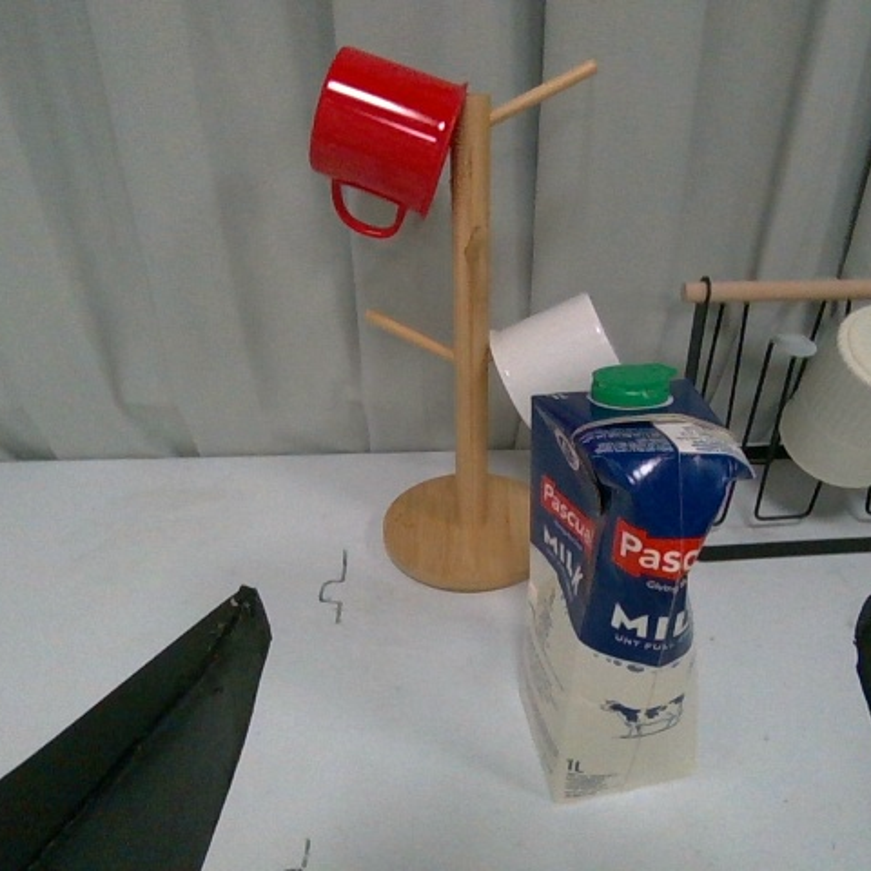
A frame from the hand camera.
| sideways offset of the small white mug seen at (550, 352) from fingertips | Right by 3.2 cm |
| tip-to-cup seen at (385, 117) offset | Left by 5.5 cm, up by 3.2 cm and forward by 31.3 cm |
| left or right from the gripper to the carton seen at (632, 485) | Right |
| the round green cap offset from gripper (L/R) | Right by 4.8 cm |
| the small white mug seen at (550, 352) distance along gripper axis | 31.6 cm |
